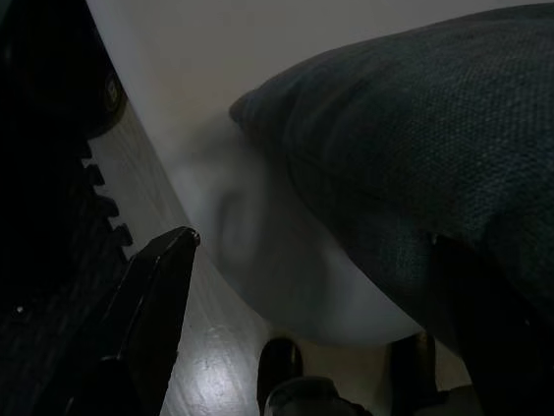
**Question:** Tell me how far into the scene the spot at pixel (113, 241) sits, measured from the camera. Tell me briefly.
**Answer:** Close to 65.8 cm.

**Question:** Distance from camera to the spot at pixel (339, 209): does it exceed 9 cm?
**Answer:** yes

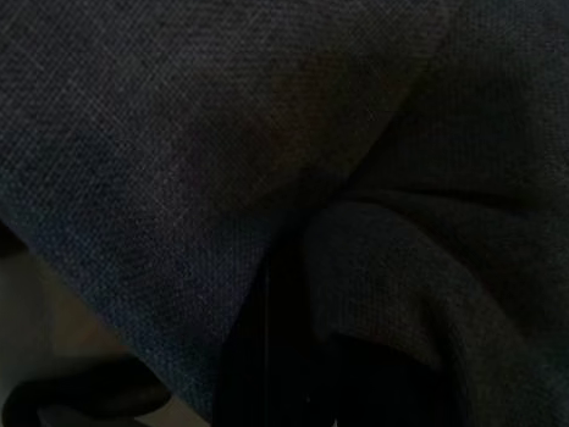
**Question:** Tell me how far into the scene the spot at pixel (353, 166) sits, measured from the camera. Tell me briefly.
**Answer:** Close to 8.9 cm.

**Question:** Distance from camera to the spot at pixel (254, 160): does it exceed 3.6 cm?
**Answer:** yes

